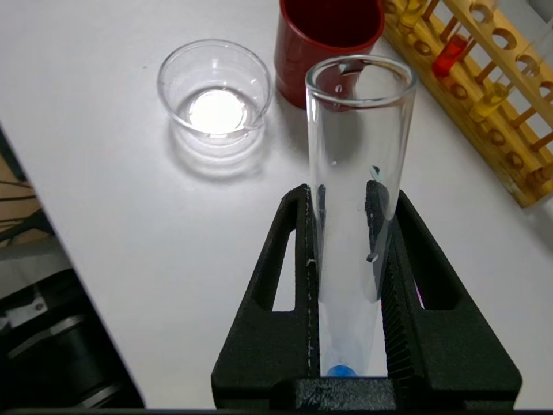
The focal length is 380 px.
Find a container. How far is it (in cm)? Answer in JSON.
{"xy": [169, 109], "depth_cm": 28.6}
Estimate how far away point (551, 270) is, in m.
0.35
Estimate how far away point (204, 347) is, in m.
0.27
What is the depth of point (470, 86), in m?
0.38
